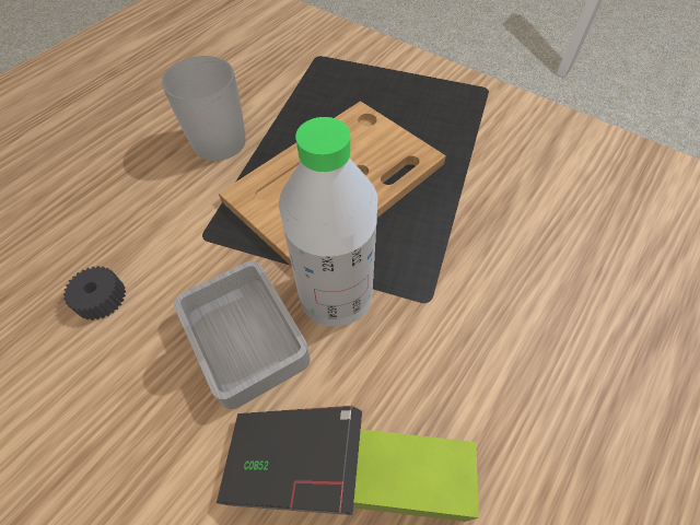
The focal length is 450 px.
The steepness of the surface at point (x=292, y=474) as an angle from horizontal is 32°.
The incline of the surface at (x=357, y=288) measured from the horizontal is 90°.
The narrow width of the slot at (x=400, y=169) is 1.6 cm.
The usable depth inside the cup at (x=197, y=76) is 7.6 cm.
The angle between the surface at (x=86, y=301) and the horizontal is 0°.
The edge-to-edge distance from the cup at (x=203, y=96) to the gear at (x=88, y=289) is 15.7 cm.
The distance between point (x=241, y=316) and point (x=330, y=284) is 10.5 cm.
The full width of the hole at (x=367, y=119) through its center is 2.1 cm.
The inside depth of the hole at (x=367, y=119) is 0.8 cm.
